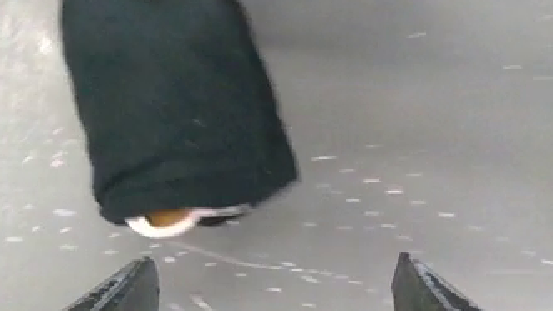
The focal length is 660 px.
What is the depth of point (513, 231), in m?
0.296
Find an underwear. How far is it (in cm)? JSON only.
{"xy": [176, 99], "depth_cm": 17.7}
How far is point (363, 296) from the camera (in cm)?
27.7
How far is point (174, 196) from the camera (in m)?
0.178
